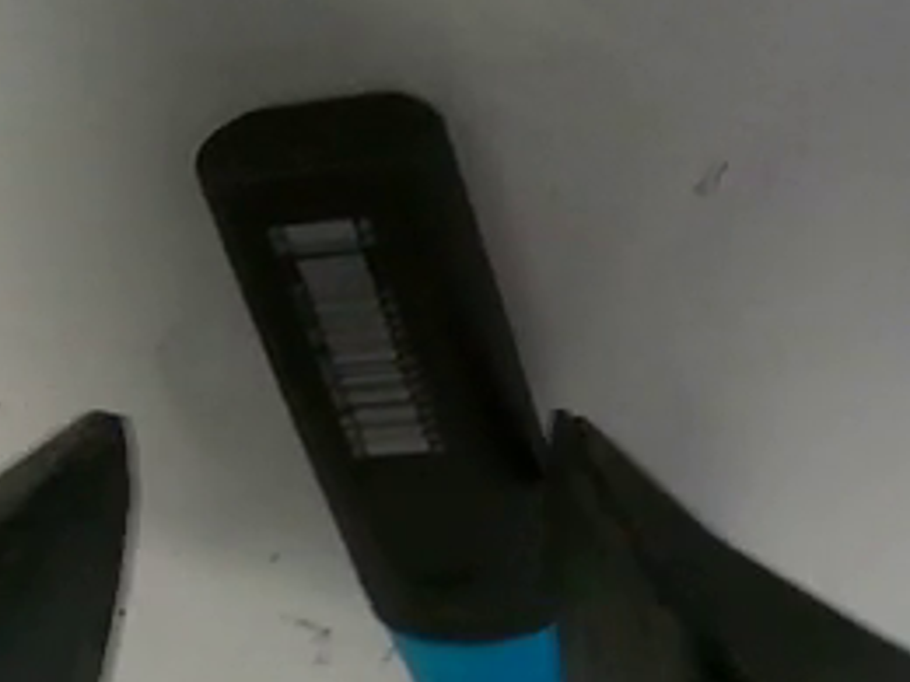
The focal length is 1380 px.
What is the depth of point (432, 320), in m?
0.135
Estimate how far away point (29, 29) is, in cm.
12.7
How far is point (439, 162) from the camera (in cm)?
12.7
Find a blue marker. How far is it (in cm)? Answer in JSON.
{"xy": [341, 201], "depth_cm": 12.7}
